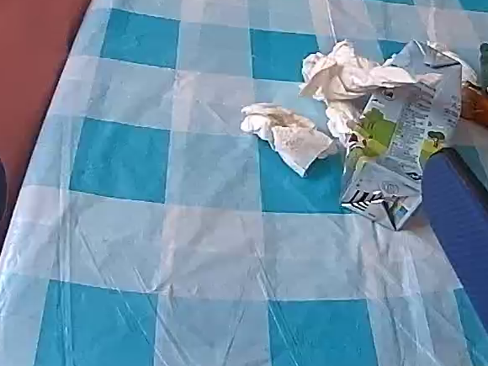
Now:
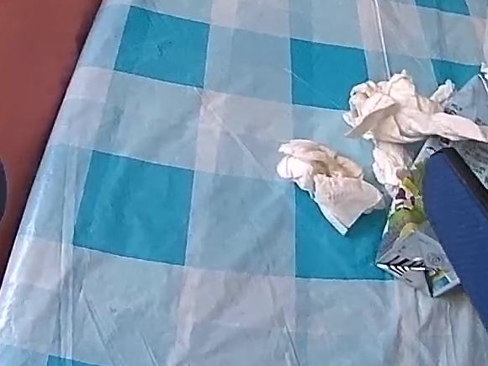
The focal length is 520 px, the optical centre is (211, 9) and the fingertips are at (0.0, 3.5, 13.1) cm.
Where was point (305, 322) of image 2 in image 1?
[273, 249]
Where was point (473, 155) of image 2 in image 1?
[415, 105]
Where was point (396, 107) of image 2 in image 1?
[339, 67]
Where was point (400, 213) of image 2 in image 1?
[354, 152]
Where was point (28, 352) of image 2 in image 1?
[31, 278]
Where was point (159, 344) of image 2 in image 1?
[145, 267]
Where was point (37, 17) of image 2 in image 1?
[33, 18]
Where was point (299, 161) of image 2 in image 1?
[258, 116]
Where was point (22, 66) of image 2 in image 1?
[22, 56]
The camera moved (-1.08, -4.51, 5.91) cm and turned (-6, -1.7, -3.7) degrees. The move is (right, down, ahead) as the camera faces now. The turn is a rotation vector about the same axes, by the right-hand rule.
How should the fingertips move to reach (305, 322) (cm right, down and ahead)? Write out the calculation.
In image 1: (273, 249)
Lens distortion: too large to triangulate
Depth ≈ 21.2 cm
Right of the camera ≈ 4.5 cm
Down from the camera ≈ 14.9 cm
From the fingertips = (right, down, depth) − fingertips = (4.5, 14.9, 21.2) − (0.0, 3.5, 13.1) = (4.5, 11.4, 8.1) cm
Between the fingers? no
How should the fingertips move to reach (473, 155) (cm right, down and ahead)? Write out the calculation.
In image 1: (415, 105)
Lens distortion: too large to triangulate
Depth ≈ 25.6 cm
Right of the camera ≈ 14.6 cm
Down from the camera ≈ 8.1 cm
From the fingertips = (right, down, depth) − fingertips = (14.6, 8.1, 25.6) − (0.0, 3.5, 13.1) = (14.6, 4.6, 12.5) cm
Between the fingers? no
